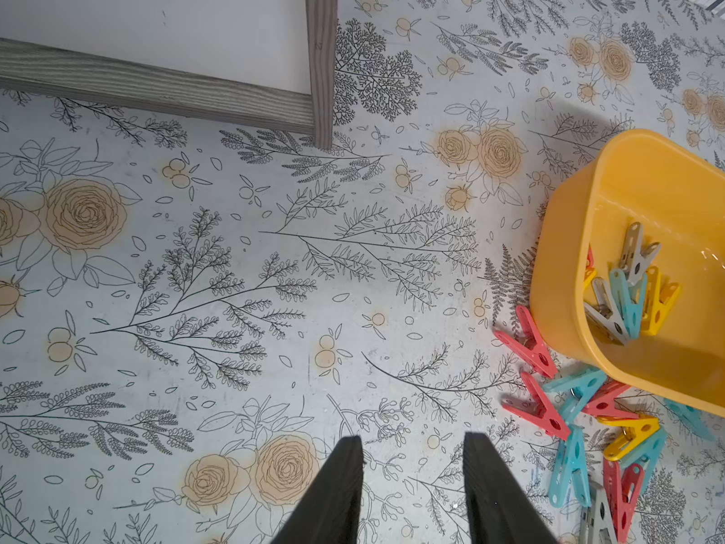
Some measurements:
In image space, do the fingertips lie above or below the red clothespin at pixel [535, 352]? below
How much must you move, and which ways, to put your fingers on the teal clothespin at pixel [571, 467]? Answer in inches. 4.9 right, 5.4 down and 3.2 forward
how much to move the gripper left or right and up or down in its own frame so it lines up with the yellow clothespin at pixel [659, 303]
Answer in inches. 8.7 right and 2.2 down
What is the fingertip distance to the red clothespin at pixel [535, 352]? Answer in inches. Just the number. 6.5
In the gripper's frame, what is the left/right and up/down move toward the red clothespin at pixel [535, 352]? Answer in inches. 3.8 right and 2.6 down
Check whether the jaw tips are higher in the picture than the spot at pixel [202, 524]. yes
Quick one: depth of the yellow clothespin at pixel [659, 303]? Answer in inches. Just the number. 10.5
